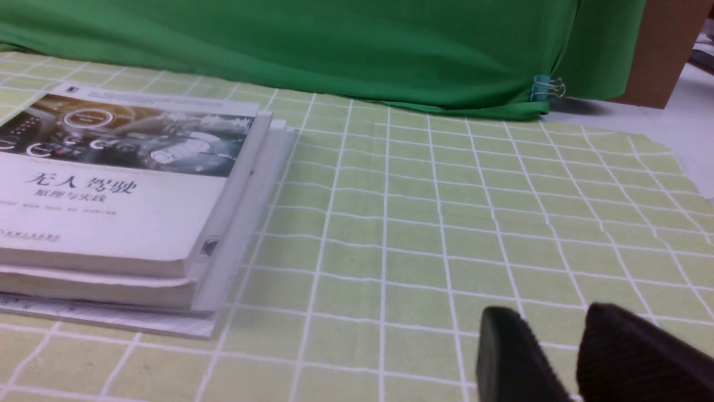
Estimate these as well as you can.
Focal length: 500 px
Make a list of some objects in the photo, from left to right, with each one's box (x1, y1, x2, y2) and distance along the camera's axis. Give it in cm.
1. white book: [0, 84, 271, 279]; 36.6 cm
2. green cloth: [0, 0, 644, 119]; 59.1 cm
3. white book: [0, 121, 293, 312]; 30.3 cm
4. white book: [0, 130, 294, 339]; 33.6 cm
5. teal binder clip: [529, 75, 566, 102]; 59.6 cm
6. green cloth: [554, 0, 646, 99]; 60.3 cm
7. brown cardboard box: [611, 0, 714, 109]; 60.6 cm

